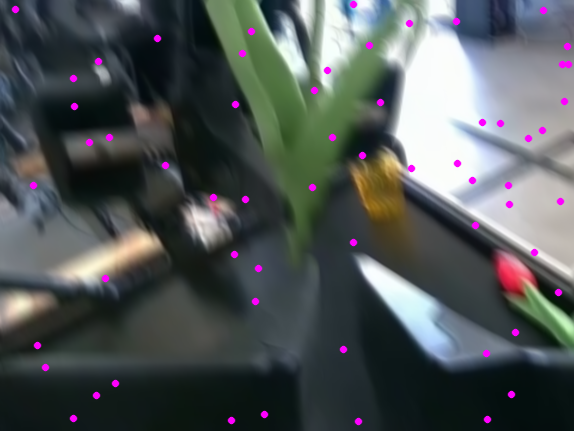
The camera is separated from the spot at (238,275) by 0.606 m.
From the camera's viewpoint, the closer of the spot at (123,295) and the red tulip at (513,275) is the red tulip at (513,275).
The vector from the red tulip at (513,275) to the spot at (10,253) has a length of 3.202 m.
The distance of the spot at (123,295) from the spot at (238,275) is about 0.198 m.
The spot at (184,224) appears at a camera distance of 0.647 m.
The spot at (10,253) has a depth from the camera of 2.766 m.
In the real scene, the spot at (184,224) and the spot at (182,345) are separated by 0.198 m, point to point.
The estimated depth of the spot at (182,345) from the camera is 0.535 m.
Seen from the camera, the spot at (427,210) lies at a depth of 0.578 m.
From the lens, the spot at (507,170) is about 1.826 m away.
